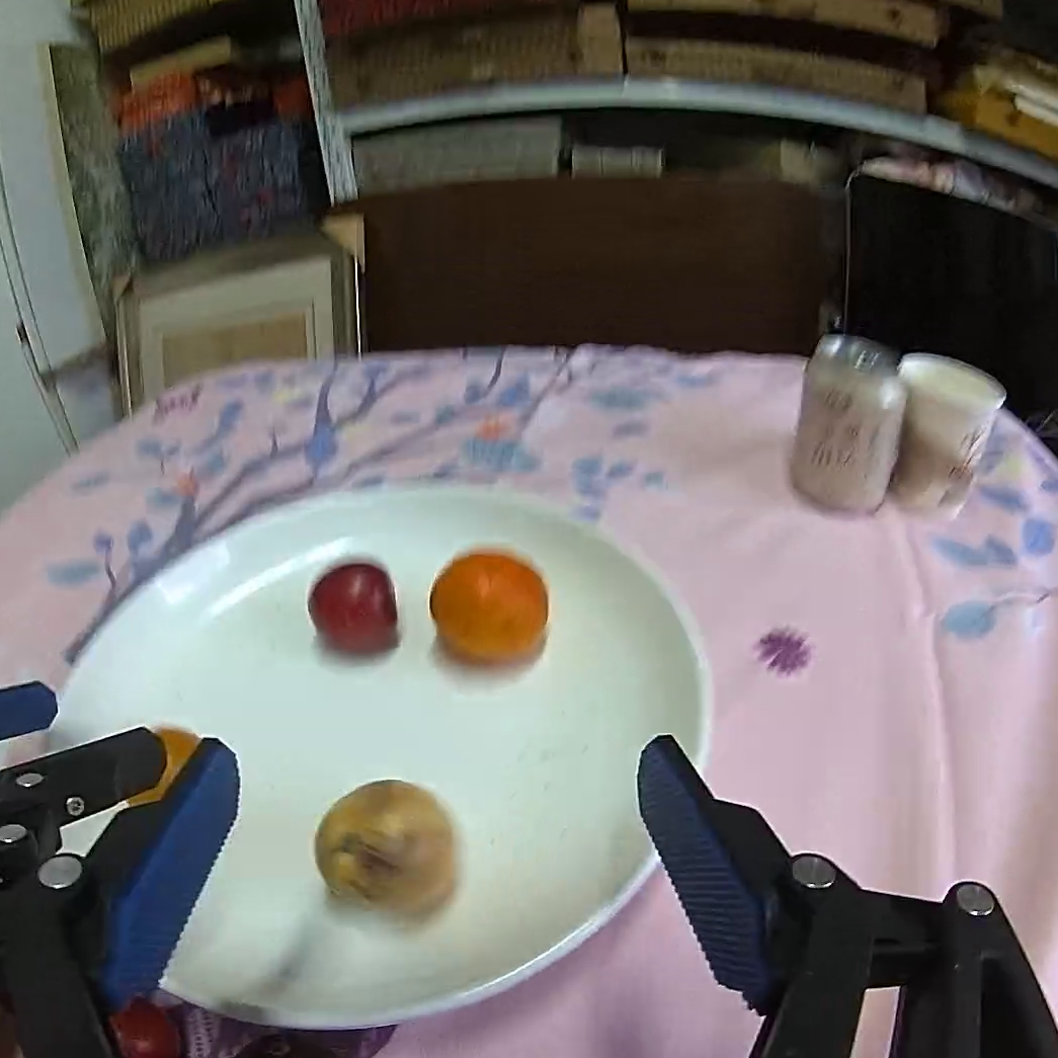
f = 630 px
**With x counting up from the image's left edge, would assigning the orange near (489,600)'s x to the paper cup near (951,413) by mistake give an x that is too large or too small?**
too small

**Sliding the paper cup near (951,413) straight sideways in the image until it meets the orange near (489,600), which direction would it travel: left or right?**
left

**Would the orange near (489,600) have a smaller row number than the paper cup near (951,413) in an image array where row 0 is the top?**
no

